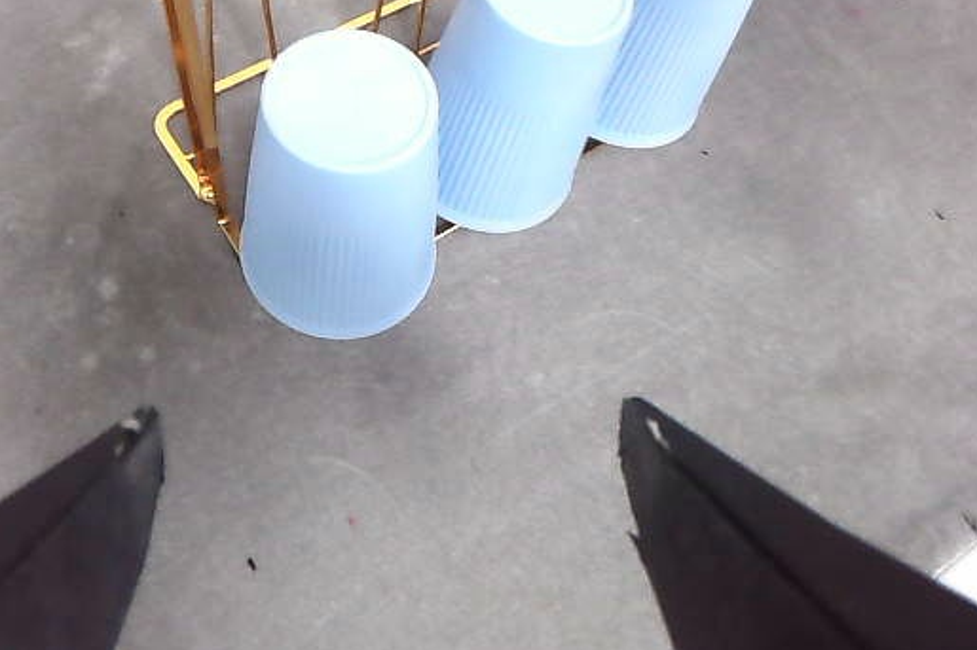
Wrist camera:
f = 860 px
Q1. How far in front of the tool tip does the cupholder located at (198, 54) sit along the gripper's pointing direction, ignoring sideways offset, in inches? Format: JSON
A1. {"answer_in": 7.9}

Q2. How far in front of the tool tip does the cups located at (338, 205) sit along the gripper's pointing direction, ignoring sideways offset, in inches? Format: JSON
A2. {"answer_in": 5.3}

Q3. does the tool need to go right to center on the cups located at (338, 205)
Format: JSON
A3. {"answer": false}

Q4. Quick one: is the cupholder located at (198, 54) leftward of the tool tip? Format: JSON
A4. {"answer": true}

